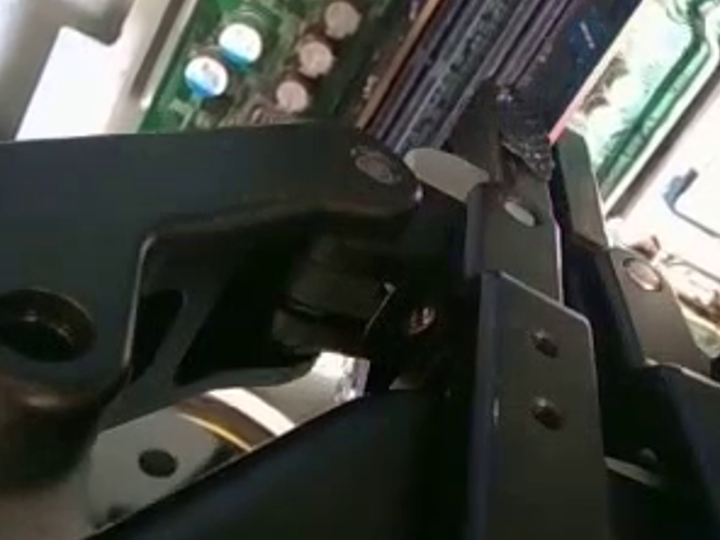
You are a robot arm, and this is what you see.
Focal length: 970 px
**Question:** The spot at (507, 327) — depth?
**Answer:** I'd estimate 9 cm.

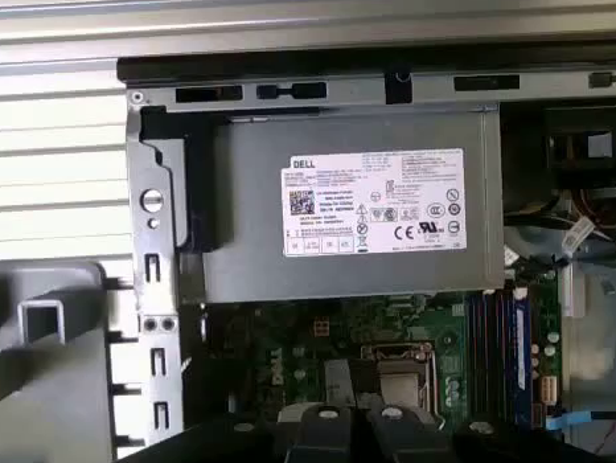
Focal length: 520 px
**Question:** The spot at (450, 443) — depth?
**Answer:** I'd estimate 10 cm.

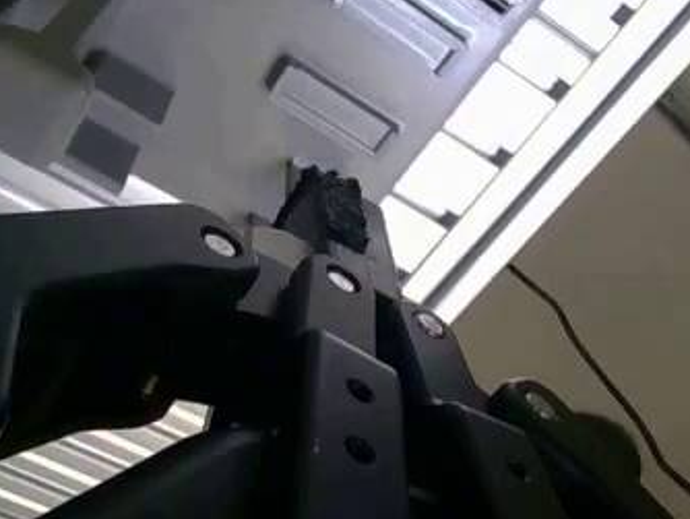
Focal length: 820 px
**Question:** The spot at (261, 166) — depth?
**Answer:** I'd estimate 37 cm.

